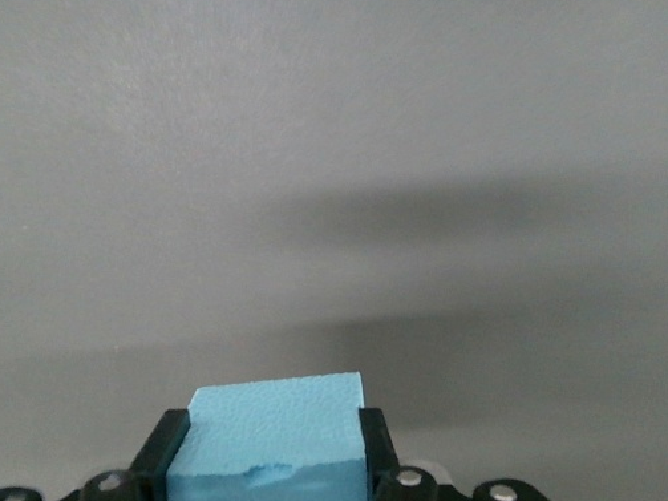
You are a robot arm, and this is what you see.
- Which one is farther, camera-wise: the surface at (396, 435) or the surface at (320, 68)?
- the surface at (396, 435)
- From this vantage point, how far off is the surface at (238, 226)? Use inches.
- 11.0 inches
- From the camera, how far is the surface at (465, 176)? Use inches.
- 10.9 inches
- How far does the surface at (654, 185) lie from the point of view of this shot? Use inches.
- 11.0 inches
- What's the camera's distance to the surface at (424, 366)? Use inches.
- 11.8 inches
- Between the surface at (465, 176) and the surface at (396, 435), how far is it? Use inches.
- 6.2 inches
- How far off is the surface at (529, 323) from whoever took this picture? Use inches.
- 11.6 inches
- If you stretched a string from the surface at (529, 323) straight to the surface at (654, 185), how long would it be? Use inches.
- 3.8 inches
